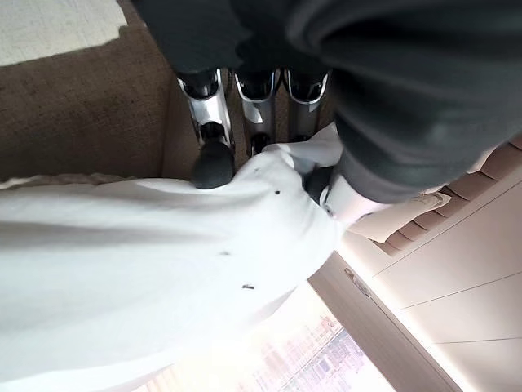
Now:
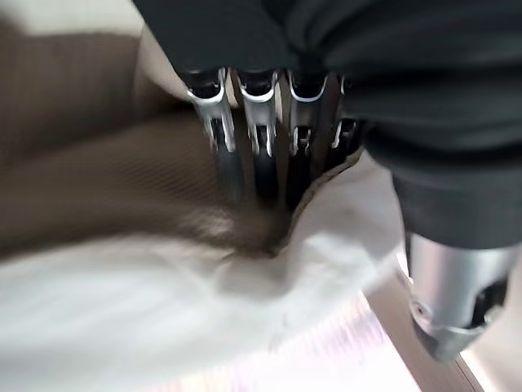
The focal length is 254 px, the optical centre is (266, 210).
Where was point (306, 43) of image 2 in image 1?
on the gripper
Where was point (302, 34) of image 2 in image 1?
on the gripper
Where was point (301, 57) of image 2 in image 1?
on the gripper
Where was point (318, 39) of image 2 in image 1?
on the gripper
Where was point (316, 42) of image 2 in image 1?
on the gripper
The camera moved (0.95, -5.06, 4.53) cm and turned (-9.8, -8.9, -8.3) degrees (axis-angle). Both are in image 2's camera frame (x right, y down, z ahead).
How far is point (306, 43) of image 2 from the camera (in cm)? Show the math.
Same point in image 1: it moves with the camera, so can't triangulate
Depth by eye ≈ 6.5 cm
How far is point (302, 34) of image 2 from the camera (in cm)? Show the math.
Same point in image 1: it moves with the camera, so can't triangulate
Depth by eye ≈ 6.3 cm
